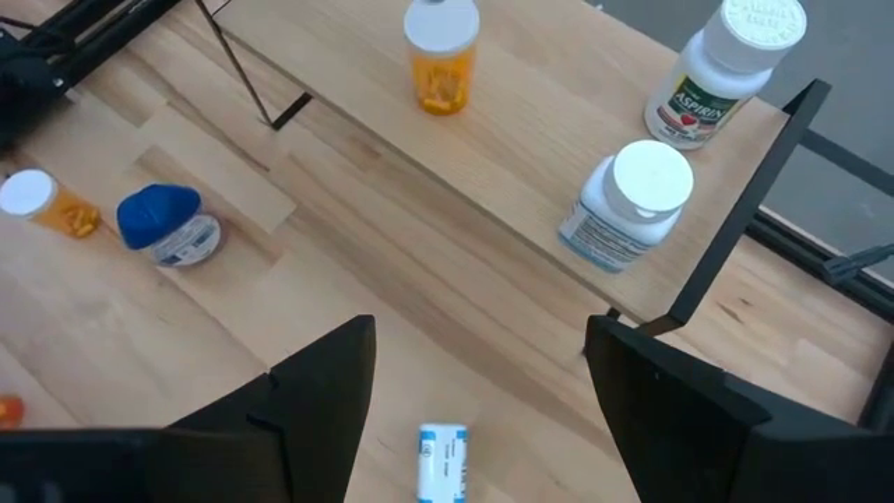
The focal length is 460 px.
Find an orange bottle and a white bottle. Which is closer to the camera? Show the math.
Orange bottle: pixel (442, 21), depth ≈ 26.8 cm
White bottle: pixel (756, 28), depth ≈ 23.3 cm
Comparison: 23.3 < 26.8
Closer: white bottle
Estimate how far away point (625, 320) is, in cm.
42.0
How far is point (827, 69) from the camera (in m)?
1.515
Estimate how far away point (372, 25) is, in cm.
35.6
